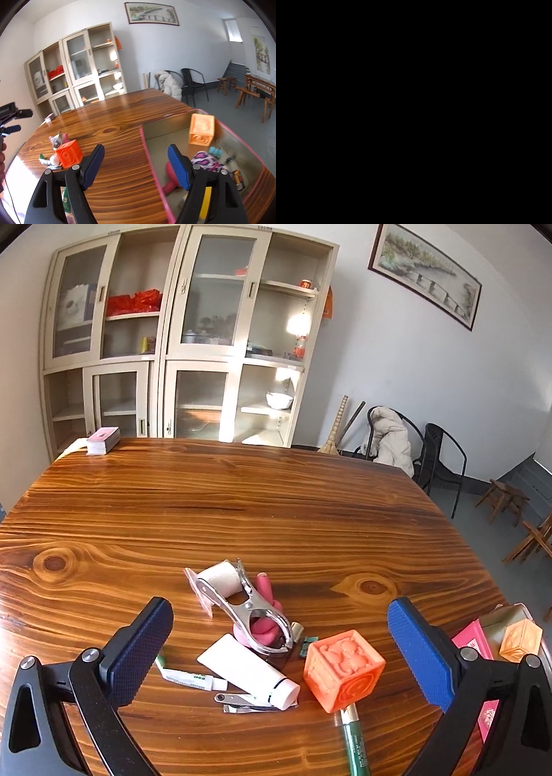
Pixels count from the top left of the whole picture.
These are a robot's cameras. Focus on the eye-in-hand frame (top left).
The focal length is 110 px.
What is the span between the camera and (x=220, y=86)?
2.307 m

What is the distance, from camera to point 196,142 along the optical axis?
219 millimetres

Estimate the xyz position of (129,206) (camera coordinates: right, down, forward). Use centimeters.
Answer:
(-1.1, 15.2, 13.6)

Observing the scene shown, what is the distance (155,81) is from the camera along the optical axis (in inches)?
80.48

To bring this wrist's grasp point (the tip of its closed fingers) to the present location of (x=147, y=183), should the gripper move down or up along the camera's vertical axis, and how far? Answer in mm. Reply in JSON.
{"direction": "down", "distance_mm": 89}

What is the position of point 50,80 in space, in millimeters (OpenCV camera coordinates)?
(-1414, -627, 1265)

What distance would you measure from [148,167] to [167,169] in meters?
0.056

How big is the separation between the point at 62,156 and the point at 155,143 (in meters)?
0.242

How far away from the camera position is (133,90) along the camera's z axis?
2071 millimetres

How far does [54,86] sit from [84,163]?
6.868 feet

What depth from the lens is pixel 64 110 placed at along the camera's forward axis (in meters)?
1.562

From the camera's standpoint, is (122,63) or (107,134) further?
(122,63)

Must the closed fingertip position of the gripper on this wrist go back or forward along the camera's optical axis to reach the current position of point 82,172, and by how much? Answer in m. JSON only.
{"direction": "back", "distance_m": 0.063}

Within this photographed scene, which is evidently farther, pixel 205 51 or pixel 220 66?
pixel 220 66

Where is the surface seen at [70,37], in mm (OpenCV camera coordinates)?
(-993, -1232, 1044)

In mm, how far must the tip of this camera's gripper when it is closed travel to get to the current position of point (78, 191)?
90

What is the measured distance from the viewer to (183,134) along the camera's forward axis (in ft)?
0.891

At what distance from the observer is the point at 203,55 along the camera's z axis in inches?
81.88

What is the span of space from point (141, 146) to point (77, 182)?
0.223 m

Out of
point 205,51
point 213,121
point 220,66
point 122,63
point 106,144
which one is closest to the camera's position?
point 213,121

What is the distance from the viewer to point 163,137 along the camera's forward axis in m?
0.280

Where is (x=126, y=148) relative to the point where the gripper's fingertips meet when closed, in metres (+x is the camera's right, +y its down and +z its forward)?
(-0.025, 0.045, 0.144)

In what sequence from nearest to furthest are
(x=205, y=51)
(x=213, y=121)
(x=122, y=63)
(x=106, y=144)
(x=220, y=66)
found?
(x=213, y=121) < (x=106, y=144) < (x=122, y=63) < (x=205, y=51) < (x=220, y=66)

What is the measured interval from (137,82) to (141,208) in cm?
207.8

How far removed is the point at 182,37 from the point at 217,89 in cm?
177.5

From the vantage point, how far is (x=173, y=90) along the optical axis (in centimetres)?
168.0

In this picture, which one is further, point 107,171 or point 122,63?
point 122,63
